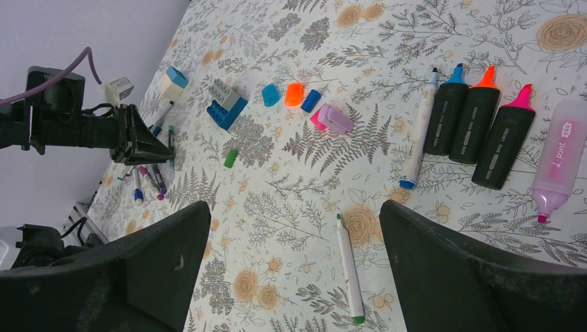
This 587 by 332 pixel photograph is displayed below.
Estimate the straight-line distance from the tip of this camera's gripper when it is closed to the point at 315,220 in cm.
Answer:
21.6

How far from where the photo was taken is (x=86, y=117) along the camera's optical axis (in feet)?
1.623

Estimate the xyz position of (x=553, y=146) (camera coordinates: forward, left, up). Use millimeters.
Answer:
(237, -206, 18)

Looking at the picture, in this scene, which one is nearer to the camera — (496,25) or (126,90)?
(496,25)

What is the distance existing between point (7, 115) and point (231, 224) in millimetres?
365

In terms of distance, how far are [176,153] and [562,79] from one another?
593mm

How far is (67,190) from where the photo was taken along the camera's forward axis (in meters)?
0.831

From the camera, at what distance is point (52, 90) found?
44.6 centimetres

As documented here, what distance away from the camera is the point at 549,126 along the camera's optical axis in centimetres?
25.3

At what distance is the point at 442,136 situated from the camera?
29.2cm

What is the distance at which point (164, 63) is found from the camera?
812 mm

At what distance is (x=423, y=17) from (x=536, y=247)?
286mm

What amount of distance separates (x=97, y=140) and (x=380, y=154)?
47.3cm

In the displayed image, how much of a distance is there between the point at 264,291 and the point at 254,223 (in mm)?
92

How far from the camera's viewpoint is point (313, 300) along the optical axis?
327mm

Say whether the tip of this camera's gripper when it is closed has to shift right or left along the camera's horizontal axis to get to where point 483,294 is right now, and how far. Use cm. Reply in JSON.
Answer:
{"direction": "right", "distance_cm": 4.3}

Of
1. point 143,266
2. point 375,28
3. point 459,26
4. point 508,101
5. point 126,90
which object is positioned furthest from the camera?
point 126,90

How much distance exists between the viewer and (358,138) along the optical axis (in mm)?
364

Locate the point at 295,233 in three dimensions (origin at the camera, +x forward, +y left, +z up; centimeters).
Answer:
(37.1, 0.1, -7.9)

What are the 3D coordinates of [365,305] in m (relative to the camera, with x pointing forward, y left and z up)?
(0.293, -0.068, -0.134)

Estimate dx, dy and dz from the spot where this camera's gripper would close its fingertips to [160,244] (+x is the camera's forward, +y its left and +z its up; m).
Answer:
(-0.054, 0.043, -0.006)

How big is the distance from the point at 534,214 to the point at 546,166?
3.9cm

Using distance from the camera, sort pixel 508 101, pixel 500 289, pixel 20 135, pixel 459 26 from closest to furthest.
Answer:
pixel 500 289, pixel 508 101, pixel 459 26, pixel 20 135

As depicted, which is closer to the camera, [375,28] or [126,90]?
[375,28]

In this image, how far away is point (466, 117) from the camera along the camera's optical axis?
0.927 feet

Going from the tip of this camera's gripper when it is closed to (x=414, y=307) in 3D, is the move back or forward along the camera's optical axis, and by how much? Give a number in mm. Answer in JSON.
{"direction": "back", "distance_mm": 42}
